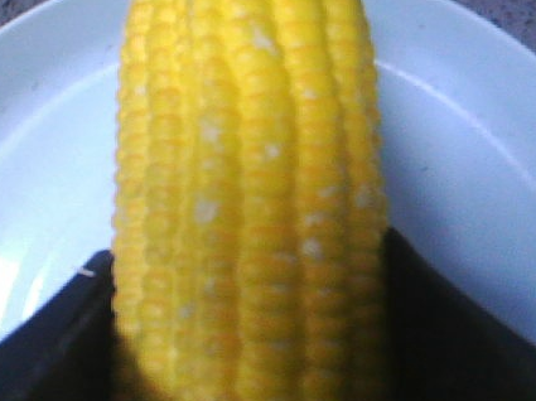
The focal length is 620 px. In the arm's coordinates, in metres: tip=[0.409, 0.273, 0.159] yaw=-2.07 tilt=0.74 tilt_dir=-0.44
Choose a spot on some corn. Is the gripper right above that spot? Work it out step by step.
Corn: at (249, 218)
Where the gripper would land: (256, 292)
Offset right in the picture ≈ 0.001 m
Offset up in the picture ≈ 0.007 m
Picture right, in the arm's axes = (cos(yaw), sin(yaw)) = (cos(-2.07), sin(-2.07)) = (-0.479, -0.878)
Picture up, in the arm's axes = (-sin(yaw), cos(yaw)) = (0.878, -0.479)
Move = offset right · picture right + offset up · picture up = 0.001 · (-0.479, -0.878) + 0.007 · (0.878, -0.479) = (0.006, -0.004) m
Goal = tip + move = (0.409, 0.273) + (0.006, -0.004) = (0.415, 0.269) m
Distance to move = √(0.006² + (-0.004)²) = 0.007 m
Lined up (within 0.02 m)? 0.007 < 0.02, so yes
